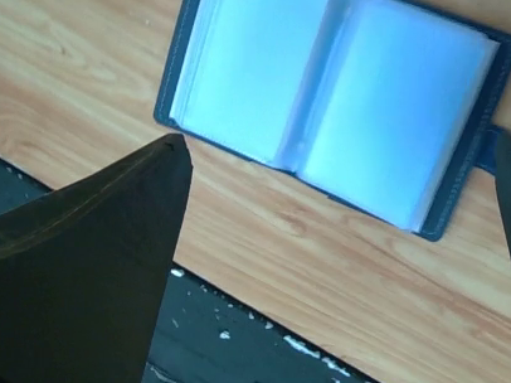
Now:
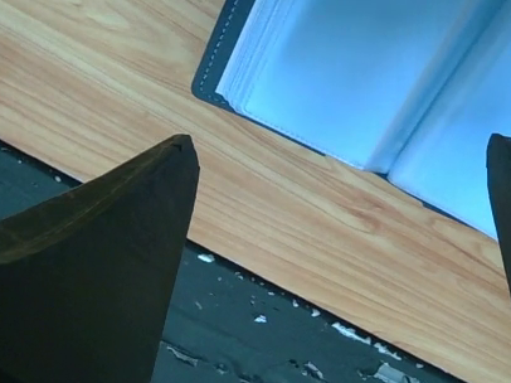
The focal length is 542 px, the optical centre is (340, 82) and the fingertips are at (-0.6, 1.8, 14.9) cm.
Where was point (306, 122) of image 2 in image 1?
[231, 131]
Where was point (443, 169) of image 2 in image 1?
[340, 164]
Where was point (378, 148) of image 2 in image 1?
[280, 147]
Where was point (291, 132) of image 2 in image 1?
[220, 140]
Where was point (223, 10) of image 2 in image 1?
[168, 56]
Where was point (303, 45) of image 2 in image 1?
[222, 74]
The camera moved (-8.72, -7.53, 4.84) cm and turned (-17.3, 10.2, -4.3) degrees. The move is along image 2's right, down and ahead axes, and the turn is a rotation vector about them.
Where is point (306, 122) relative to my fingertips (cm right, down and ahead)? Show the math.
Same point in image 1: (231, 131)
Lens distortion: small
With the camera's turn undone = (231, 131) rotated by (17.3, -10.2, 4.3) degrees = (124, -50)
Parallax in x = 124 − 306 = -182 px
Pixels from centre = 124 − 340 = -216 px
Depth = (focal length × move right − pixels from centre × move ahead) ÷ parallax = (542 × (-8.72) − (-216) × 4.84) ÷ (-182) = (-4726.24 − (-1045.44)) ÷ (-182) = -3680.8 ÷ (-182) = 20.2 cm
Right of the camera = (x − centre x) × depth ÷ focal length = (306 − 340) × 20.2 ÷ 542 = -1.3 cm
Down from the camera = (y − centre y) × depth ÷ focal length = (122 − 82) × 20.2 ÷ 542 = 1.5 cm
Offset = (right, down, depth) − fingertips = (-1.3, 1.5, 20.2) − (-0.6, 1.8, 14.9) = (-0.7, -0.3, 5.3) cm
Between the fingers? no
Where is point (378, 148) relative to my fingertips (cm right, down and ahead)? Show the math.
Same point in image 1: (280, 147)
Lens distortion: small
With the camera's turn undone = (280, 147) rotated by (17.3, -10.2, 4.3) degrees = (179, -28)
Parallax in x = 179 − 378 = -199 px
Pixels from centre = 179 − 340 = -161 px
Depth = (focal length × move right − pixels from centre × move ahead) ÷ parallax = (542 × (-8.72) − (-161) × 4.84) ÷ (-199) = (-4726.24 − (-779.24)) ÷ (-199) = -3947 ÷ (-199) = 19.8 cm
Right of the camera = (x − centre x) × depth ÷ focal length = (378 − 340) × 19.8 ÷ 542 = 1.4 cm
Down from the camera = (y − centre y) × depth ÷ focal length = (148 − 82) × 19.8 ÷ 542 = 2.4 cm
Offset = (right, down, depth) − fingertips = (1.4, 2.4, 19.8) − (-0.6, 1.8, 14.9) = (2.0, 0.6, 4.9) cm
Between the fingers? no
